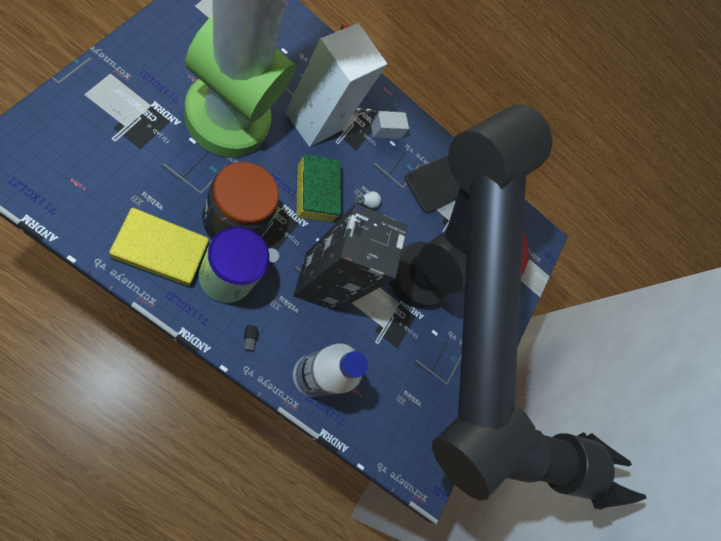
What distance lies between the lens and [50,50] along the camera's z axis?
1.410m

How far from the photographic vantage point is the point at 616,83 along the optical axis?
2370 millimetres

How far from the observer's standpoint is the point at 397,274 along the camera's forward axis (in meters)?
0.779

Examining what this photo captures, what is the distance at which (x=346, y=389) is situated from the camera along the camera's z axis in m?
0.610

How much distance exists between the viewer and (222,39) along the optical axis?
545 mm

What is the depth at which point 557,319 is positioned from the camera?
3.880 feet

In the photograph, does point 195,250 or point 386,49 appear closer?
point 195,250

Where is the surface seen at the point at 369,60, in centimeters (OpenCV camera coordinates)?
(1.1, -27.8, 67.7)

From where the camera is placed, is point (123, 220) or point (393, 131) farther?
point (393, 131)

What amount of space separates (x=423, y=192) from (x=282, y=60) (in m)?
0.339

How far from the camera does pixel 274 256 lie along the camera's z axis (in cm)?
74.2

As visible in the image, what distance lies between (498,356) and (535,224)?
0.497 meters

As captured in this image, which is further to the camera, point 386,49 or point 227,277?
point 386,49

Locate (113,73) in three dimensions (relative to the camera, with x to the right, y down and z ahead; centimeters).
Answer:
(-35.1, -27.9, 72.3)

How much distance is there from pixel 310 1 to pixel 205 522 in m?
1.678

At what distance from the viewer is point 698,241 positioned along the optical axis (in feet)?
7.537

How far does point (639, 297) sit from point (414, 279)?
51.0 cm
